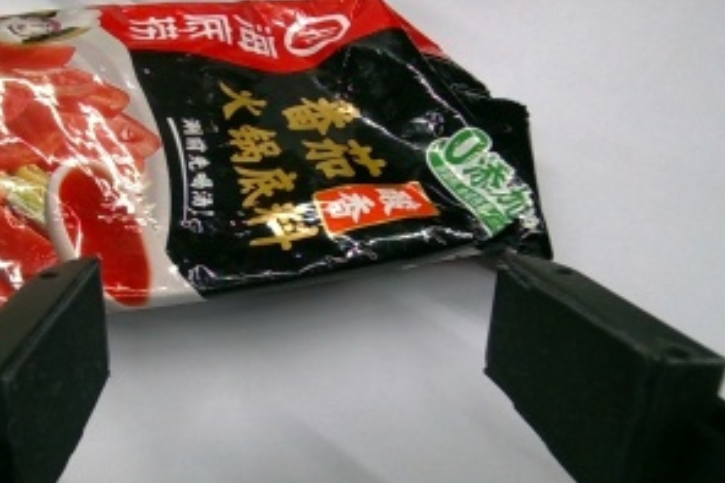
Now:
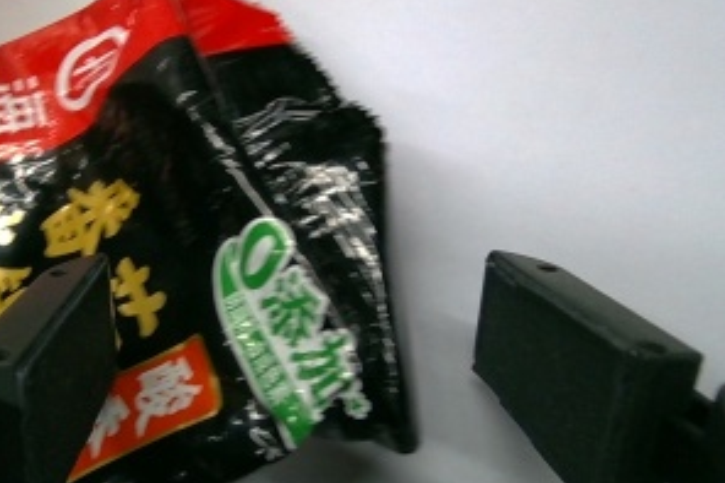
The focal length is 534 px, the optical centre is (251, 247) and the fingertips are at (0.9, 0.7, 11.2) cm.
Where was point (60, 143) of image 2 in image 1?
[289, 71]
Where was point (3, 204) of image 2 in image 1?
[253, 92]
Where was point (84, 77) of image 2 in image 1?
[310, 37]
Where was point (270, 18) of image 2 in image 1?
[435, 45]
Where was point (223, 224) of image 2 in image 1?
[433, 130]
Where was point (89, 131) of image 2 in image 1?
[315, 68]
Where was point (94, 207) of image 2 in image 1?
[322, 110]
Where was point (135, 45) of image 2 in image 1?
[361, 27]
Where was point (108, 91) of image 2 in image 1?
[339, 49]
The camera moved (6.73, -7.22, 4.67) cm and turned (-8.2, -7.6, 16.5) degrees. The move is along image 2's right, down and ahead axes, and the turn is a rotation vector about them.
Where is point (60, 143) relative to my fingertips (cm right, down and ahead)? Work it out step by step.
In image 1: (289, 71)
Lens distortion: small
Corrected for the turn = (289, 71) rotated by (8.2, 7.6, -16.5) degrees = (298, -35)
Shift in x = 298 − 60 = 238 px
Pixels from centre = 298 − 251 = 47 px
Depth = (focal length × move right − pixels from centre × move ahead) ÷ shift = (534 × 6.73 − 47 × 4.67) ÷ 238 = (3593.82 − 219.49) ÷ 238 = 3374.33 ÷ 238 = 14.2 cm
Right of the camera = (x − centre x) × depth ÷ focal length = (60 − 251) × 14.2 ÷ 534 = -5.1 cm
Down from the camera = (y − centre y) × depth ÷ focal length = (143 − 247) × 14.2 ÷ 534 = -2.8 cm
From the fingertips = (right, down, depth) − fingertips = (-5.1, -2.8, 14.2) − (0.9, 0.7, 11.2) = (-6.0, -3.5, 3.0) cm
Between the fingers? no
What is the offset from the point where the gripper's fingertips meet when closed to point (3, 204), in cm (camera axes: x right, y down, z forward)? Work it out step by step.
In image 1: (253, 92)
Lens distortion: small
Corrected for the turn = (253, 92) rotated by (8.2, 7.6, -16.5) degrees = (267, 1)
Shift in x = 267 − 3 = 264 px
Pixels from centre = 267 − 251 = 16 px
Depth = (focal length × move right − pixels from centre × move ahead) ÷ shift = (534 × 6.73 − 16 × 4.67) ÷ 264 = (3593.82 − 74.72) ÷ 264 = 3519.1 ÷ 264 = 13.3 cm
Right of the camera = (x − centre x) × depth ÷ focal length = (3 − 251) × 13.3 ÷ 534 = -6.2 cm
Down from the camera = (y − centre y) × depth ÷ focal length = (204 − 247) × 13.3 ÷ 534 = -1.1 cm
From the fingertips = (right, down, depth) − fingertips = (-6.2, -1.1, 13.3) − (0.9, 0.7, 11.2) = (-7.1, -1.8, 2.1) cm
Between the fingers? no
